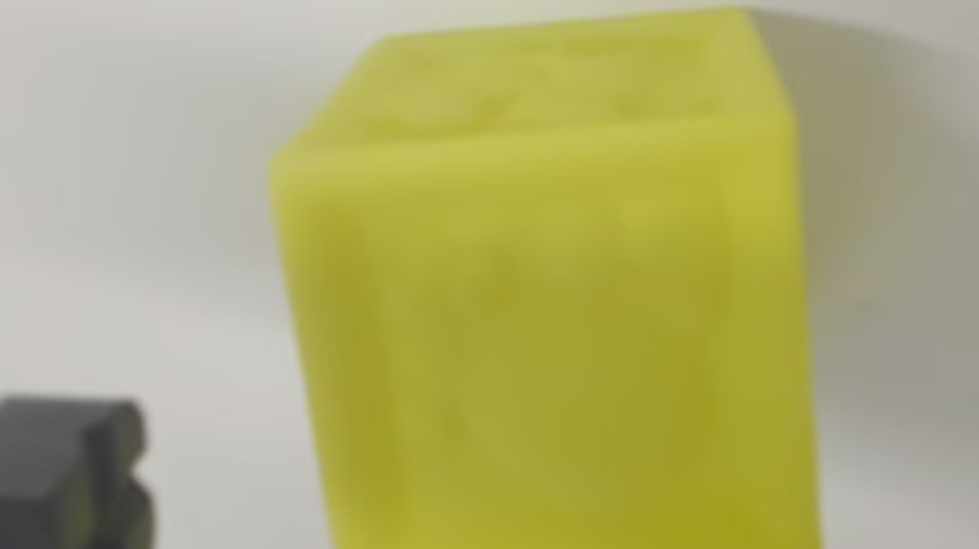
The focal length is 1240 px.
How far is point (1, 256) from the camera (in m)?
0.181
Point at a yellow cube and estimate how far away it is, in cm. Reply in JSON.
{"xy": [543, 231], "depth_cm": 12.5}
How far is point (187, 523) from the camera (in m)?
0.194
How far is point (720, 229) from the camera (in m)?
0.125
